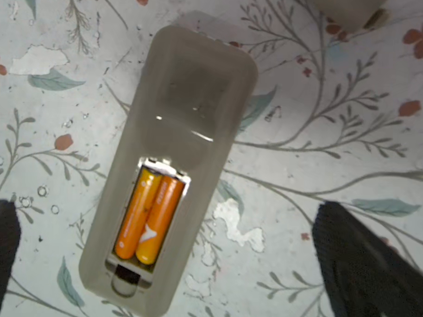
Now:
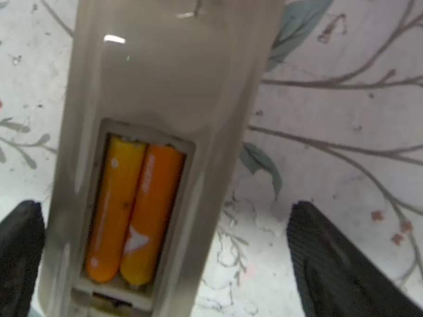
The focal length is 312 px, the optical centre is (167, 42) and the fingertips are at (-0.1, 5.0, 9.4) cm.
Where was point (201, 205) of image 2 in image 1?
[189, 214]
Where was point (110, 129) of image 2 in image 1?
[144, 163]
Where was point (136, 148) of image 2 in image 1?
[156, 176]
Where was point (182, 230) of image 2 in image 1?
[177, 230]
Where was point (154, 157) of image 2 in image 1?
[166, 183]
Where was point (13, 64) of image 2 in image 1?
[83, 118]
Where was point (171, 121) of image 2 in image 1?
[179, 163]
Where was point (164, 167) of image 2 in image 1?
[171, 190]
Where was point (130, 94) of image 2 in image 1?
[157, 145]
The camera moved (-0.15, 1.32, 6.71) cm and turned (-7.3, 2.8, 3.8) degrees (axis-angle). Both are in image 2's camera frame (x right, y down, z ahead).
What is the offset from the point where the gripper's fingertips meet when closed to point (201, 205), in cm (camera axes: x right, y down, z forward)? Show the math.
Match in image 1: (189, 214)
Lens distortion: small, but non-square pixels can throw off triangulation
Estimated depth ≈ 8.3 cm
Right of the camera ≈ 0.9 cm
Down from the camera ≈ 4.1 cm
Offset = (right, down, depth) - fingertips = (0.9, 4.1, 8.3) - (-0.1, 5.0, 9.4) = (1.0, -0.9, -1.1) cm
If I closed now, would that point be between the fingertips? maybe
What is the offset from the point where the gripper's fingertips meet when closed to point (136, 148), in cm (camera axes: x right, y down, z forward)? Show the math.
Match in image 1: (156, 176)
Lens distortion: small, but non-square pixels can throw off triangulation
Estimated depth ≈ 8.0 cm
Right of the camera ≈ -0.8 cm
Down from the camera ≈ 2.5 cm
Offset = (right, down, depth) - fingertips = (-0.8, 2.5, 8.0) - (-0.1, 5.0, 9.4) = (-0.7, -2.5, -1.4) cm
If I closed now, would that point be between the fingertips? no
